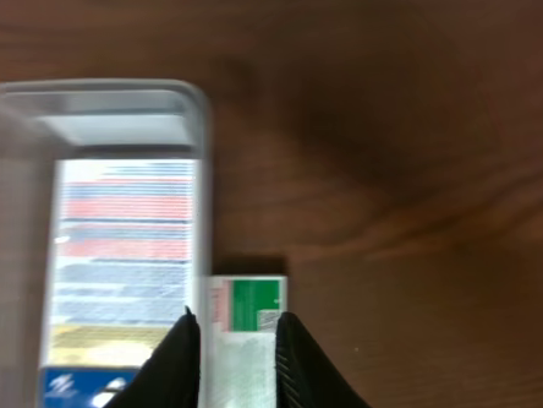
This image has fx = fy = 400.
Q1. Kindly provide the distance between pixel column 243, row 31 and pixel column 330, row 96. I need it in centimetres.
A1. around 8.7 centimetres

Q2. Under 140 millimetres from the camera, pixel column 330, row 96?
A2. no

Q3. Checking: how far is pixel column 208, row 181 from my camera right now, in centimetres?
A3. around 29.8 centimetres

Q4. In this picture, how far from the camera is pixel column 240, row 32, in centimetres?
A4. around 31.5 centimetres

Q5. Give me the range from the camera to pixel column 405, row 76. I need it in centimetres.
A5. around 31.4 centimetres

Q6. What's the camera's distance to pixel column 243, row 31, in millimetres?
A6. around 315 millimetres

